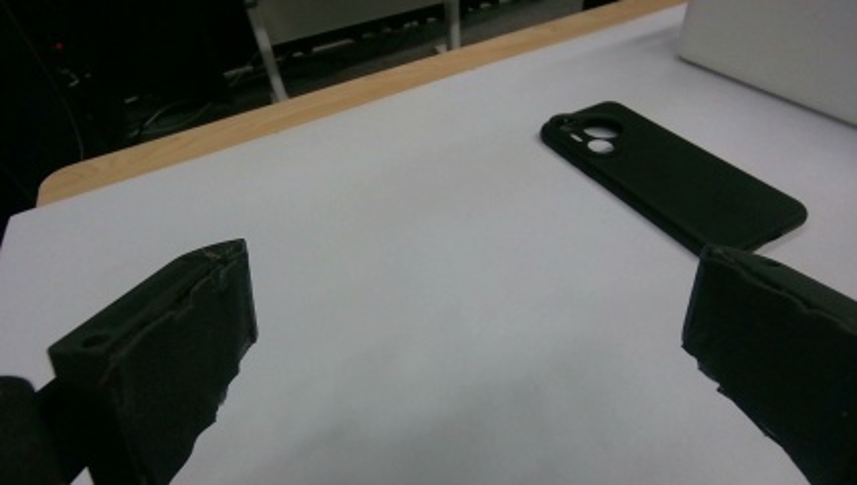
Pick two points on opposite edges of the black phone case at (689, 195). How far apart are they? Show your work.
Physical size ~ 16.0 cm
Endpoints: (551, 120), (769, 239)
Size in the image = sqrt((769 - 551)**2 + (239 - 120)**2) = 248 px
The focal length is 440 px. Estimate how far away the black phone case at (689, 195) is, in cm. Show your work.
Depth = focal length * physical size / size in the image = 440 * 16.0 / 248 = 28.4 cm
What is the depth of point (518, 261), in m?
0.25
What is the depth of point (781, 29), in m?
0.33
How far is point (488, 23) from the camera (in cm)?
219.9
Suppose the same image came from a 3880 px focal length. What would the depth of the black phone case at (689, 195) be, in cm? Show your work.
Depth = focal length * physical size / size in the image = 3880 * 16.0 / 248 = 250.3 cm
